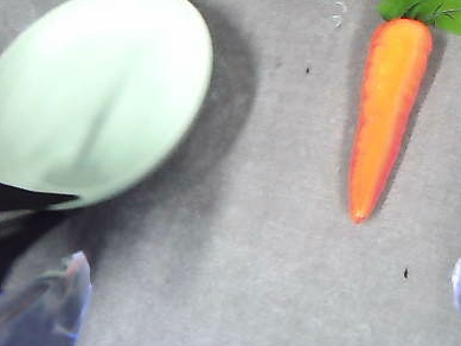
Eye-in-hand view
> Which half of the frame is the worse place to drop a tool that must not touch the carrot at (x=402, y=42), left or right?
right
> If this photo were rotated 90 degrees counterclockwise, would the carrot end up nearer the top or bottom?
top
